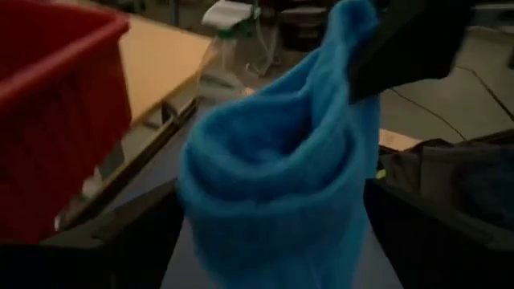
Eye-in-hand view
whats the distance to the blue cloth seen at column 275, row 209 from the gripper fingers I'd put it at 2.0 cm.
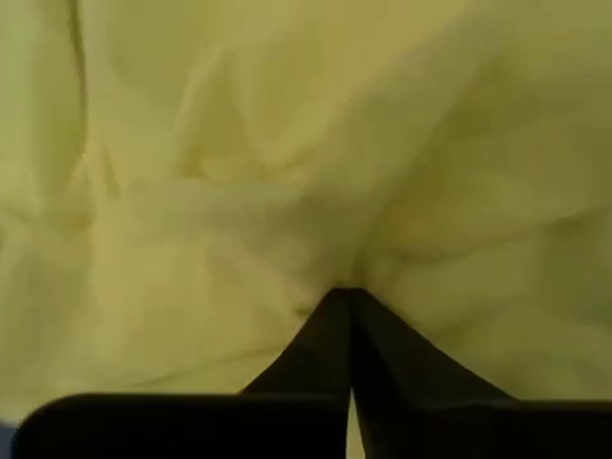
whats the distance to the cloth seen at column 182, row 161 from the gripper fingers I'd put it at 6.3 cm.
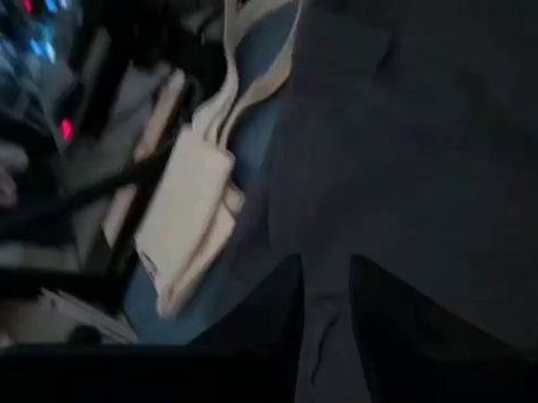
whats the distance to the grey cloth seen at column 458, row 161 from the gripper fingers I'd put it at 16.4 cm.
